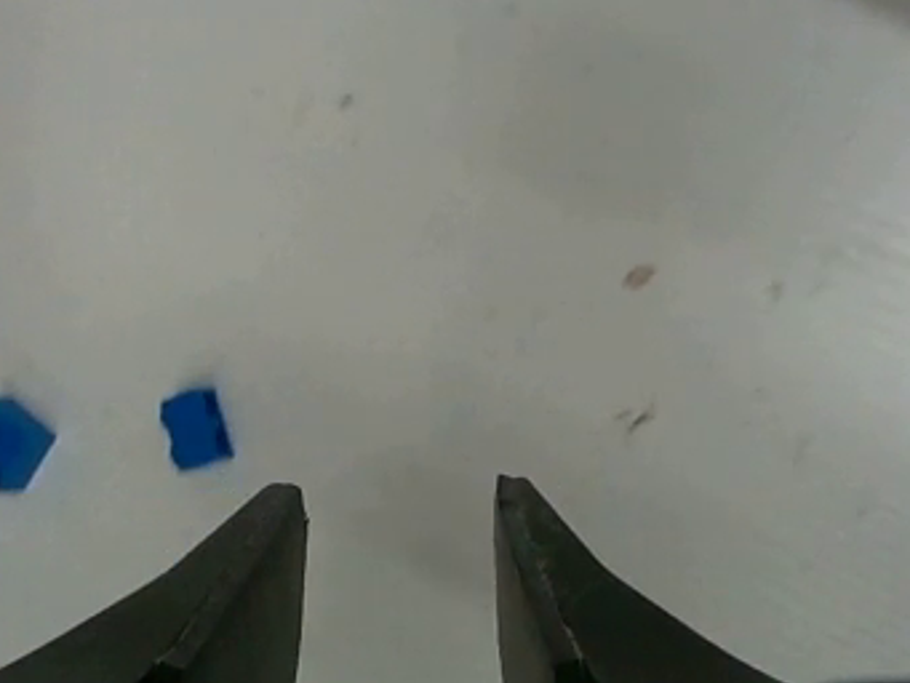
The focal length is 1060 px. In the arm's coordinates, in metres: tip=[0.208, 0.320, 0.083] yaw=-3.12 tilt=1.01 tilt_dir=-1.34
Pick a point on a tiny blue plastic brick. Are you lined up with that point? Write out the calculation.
Tiny blue plastic brick: pixel (196, 425)
Where the gripper would land, going straight down: (502, 497)
Error right in the image ~ -0.063 m
Error up in the image ~ 0.015 m
Image right, in the arm's axes = (cos(yaw), sin(yaw)) = (cos(-3.12), sin(-3.12)) = (-1.000, -0.022)
Image up, in the arm's axes = (-sin(yaw), cos(yaw)) = (0.022, -1.000)
Move = error right * image right + error up * image up = -0.063 * (-1.000, -0.022) + 0.015 * (0.022, -1.000) = (0.063, -0.014) m
Goal = tip + move = (0.208, 0.320) + (0.063, -0.014) = (0.271, 0.306) m
Length of the move = sqrt(0.063**2 + (-0.014)**2) = 0.065 m
Lined up (within 0.02 m)? 0.065 >= 0.02, so no
